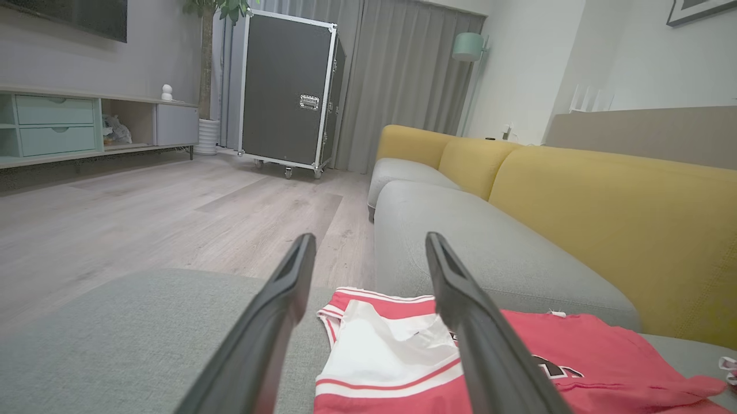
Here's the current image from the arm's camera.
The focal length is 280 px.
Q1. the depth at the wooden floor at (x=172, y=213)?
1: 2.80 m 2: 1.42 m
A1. 2: 1.42 m

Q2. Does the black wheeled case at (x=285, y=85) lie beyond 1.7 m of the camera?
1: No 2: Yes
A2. 2: Yes

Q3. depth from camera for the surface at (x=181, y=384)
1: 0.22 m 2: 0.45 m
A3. 1: 0.22 m

